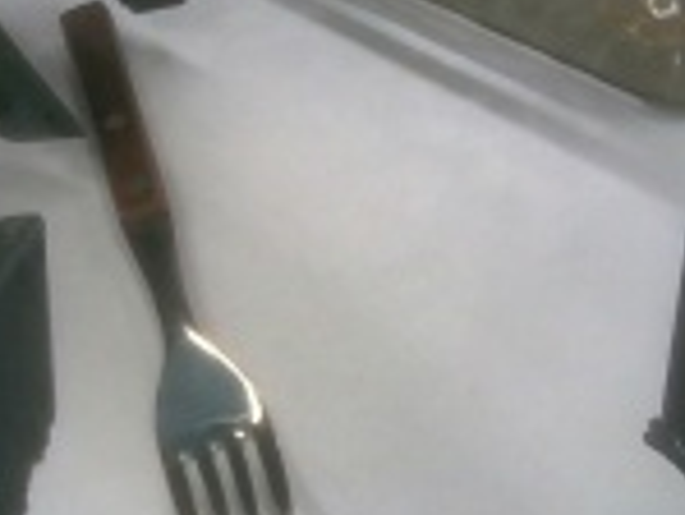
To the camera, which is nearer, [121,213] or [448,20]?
[121,213]

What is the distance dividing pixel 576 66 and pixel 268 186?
88 millimetres

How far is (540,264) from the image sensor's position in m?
0.23

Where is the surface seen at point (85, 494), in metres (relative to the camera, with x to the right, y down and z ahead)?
(-0.055, 0.050, 0.210)

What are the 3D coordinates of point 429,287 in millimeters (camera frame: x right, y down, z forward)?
(20, 7, 233)

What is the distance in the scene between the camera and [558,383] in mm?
213

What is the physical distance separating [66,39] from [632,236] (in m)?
0.17

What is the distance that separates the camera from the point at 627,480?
198 mm

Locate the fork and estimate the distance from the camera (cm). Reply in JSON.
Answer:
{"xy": [158, 232], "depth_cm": 24.6}

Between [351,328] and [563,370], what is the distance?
47 mm

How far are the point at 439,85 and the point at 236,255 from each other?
3.00 inches

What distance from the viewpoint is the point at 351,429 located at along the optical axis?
0.21 meters

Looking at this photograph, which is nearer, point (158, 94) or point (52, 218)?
point (52, 218)

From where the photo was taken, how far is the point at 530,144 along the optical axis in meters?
0.26

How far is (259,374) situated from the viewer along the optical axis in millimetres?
224

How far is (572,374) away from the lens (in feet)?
0.70

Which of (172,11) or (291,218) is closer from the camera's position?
(291,218)

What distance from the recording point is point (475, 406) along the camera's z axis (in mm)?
212
